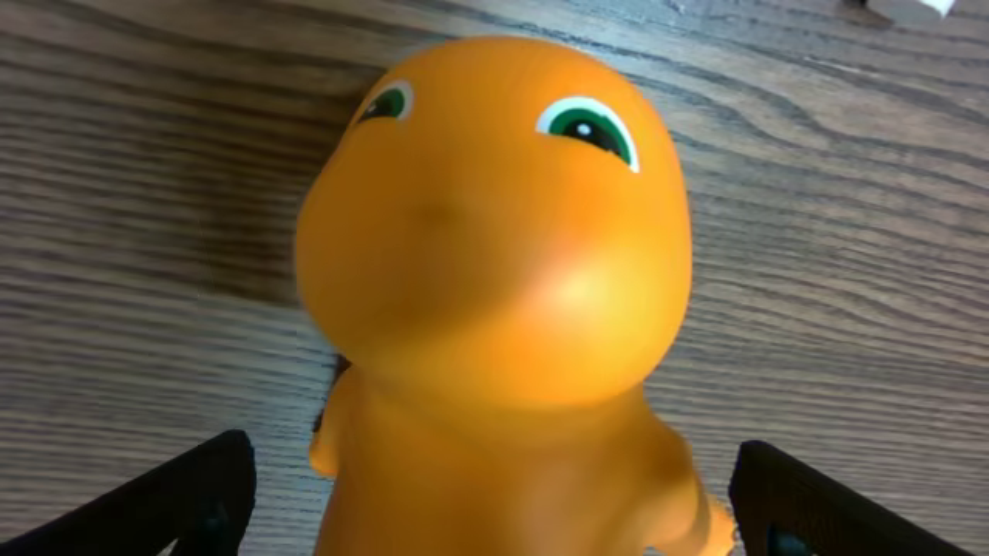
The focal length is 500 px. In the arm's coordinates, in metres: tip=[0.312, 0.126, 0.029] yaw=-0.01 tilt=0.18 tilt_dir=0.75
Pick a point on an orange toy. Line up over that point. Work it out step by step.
Orange toy: at (492, 244)
Spot straight below the gripper: (491, 456)
Gap right in the picture ≈ -0.003 m
Gap up in the picture ≈ 0.048 m
Picture right, in the arm's axes = (cos(yaw), sin(yaw)) = (cos(-0.01), sin(-0.01)) = (1.000, -0.010)
Picture up, in the arm's axes = (-sin(yaw), cos(yaw)) = (0.010, 1.000)
Move = gap right × picture right + gap up × picture up = -0.003 × (1.000, -0.010) + 0.048 × (0.010, 1.000) = (-0.003, 0.048) m
Target = tip + move = (0.312, 0.126) + (-0.003, 0.048) = (0.309, 0.174) m
Distance to move = √((-0.003)² + 0.048²) = 0.048 m
Lined up before moving (within 0.02 m)? 0.048 ≥ 0.02, so no
